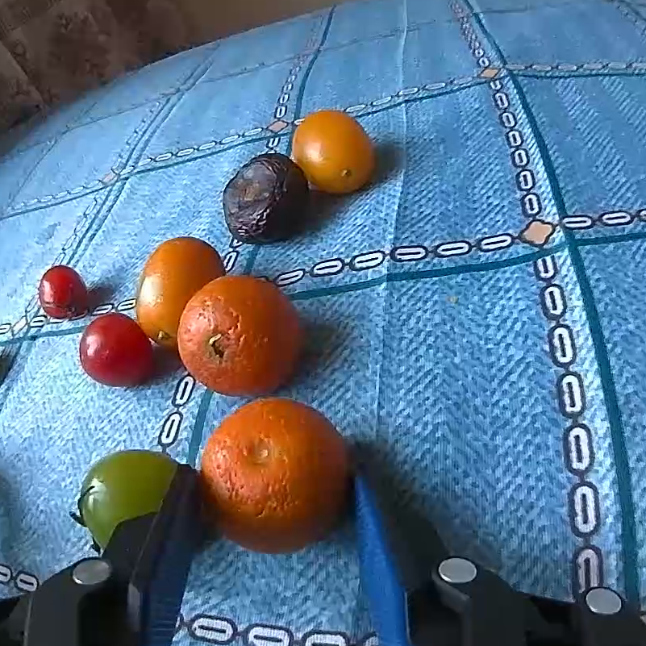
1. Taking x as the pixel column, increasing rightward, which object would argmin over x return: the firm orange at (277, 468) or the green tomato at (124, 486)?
the green tomato
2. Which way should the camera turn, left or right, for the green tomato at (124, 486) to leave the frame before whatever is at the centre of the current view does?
right
